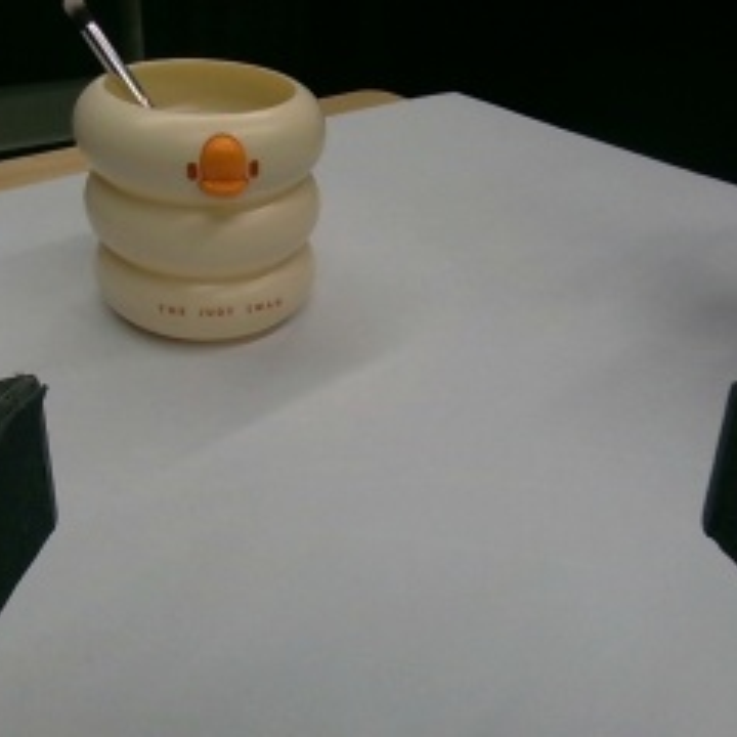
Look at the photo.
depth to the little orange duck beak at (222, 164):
240 mm
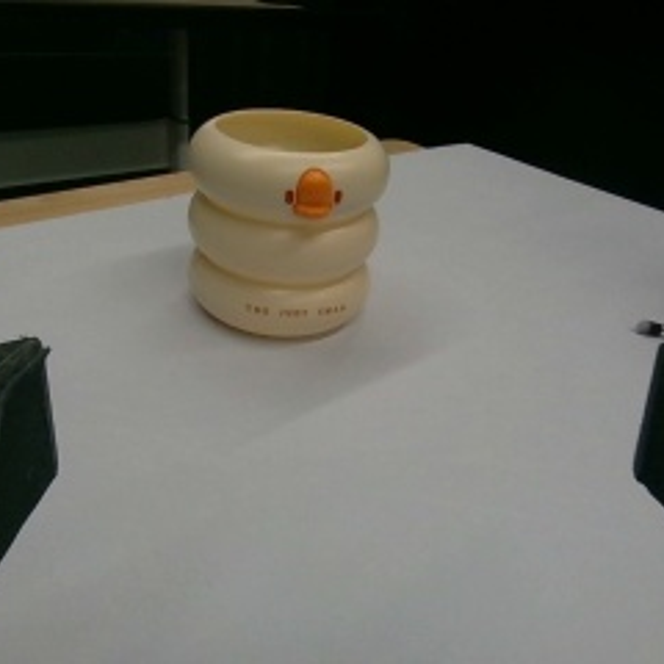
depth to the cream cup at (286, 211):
274 mm
